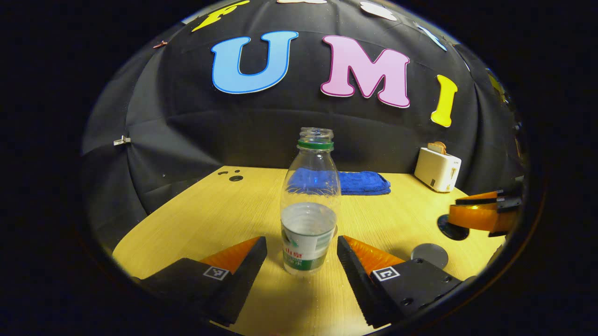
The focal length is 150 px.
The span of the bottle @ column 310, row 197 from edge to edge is 5.8 centimetres.
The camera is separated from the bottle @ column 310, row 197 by 13.0 centimetres.
